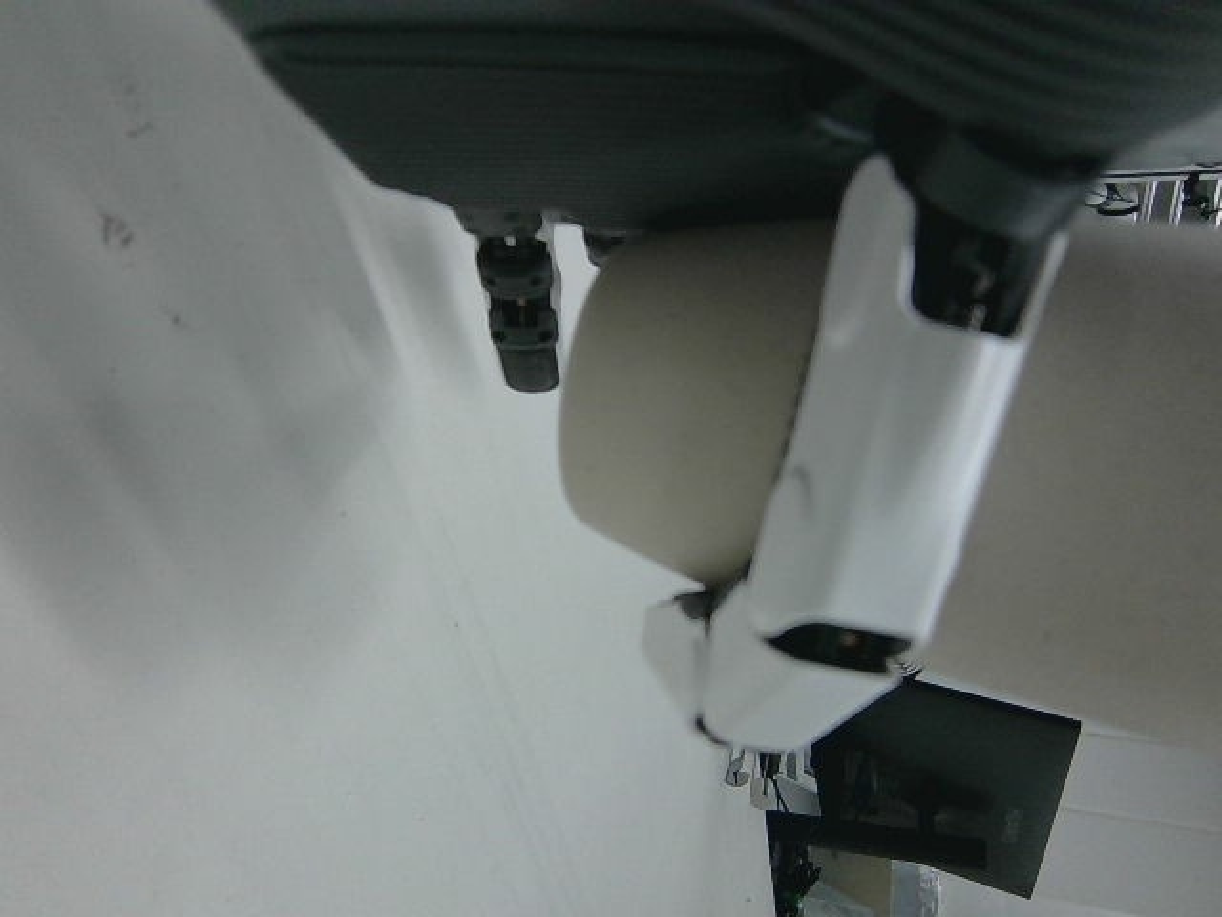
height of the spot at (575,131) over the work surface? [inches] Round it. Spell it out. Five inches.
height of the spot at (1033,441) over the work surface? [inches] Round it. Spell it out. Seven inches.
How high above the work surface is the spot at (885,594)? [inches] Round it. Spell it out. Six inches.
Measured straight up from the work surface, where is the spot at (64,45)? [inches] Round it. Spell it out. Zero inches.
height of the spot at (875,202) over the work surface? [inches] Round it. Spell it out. Six inches.
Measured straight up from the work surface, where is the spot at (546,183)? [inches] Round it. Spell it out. Five inches.
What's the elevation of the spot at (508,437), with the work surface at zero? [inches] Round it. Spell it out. Zero inches.
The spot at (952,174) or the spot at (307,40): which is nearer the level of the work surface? The spot at (307,40).
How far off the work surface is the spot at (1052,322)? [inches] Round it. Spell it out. Seven inches.
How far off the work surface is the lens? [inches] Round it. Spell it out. Six inches.
